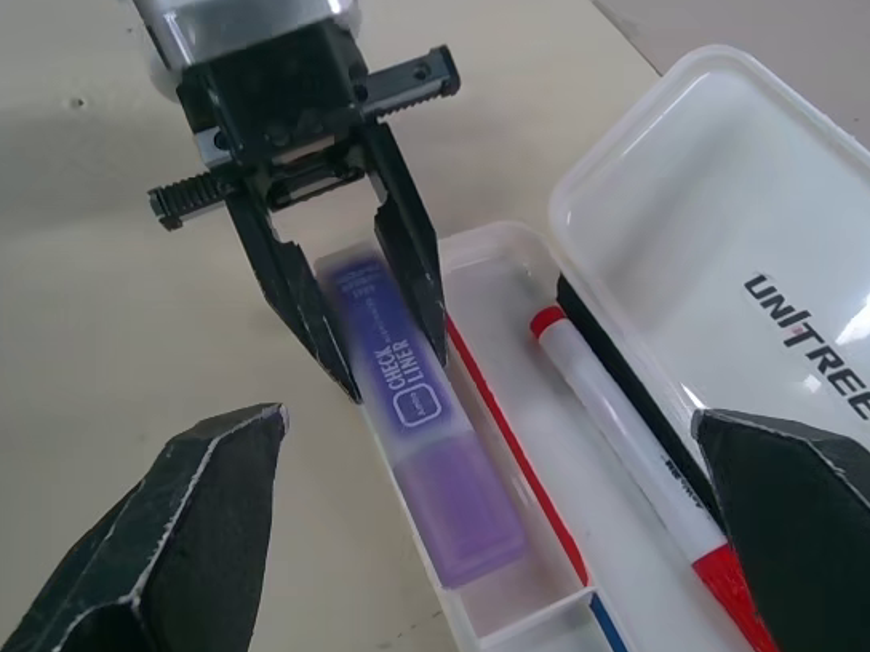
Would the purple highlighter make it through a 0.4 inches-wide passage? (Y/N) N
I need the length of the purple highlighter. 4.2 inches
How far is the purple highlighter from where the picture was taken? 6.9 inches
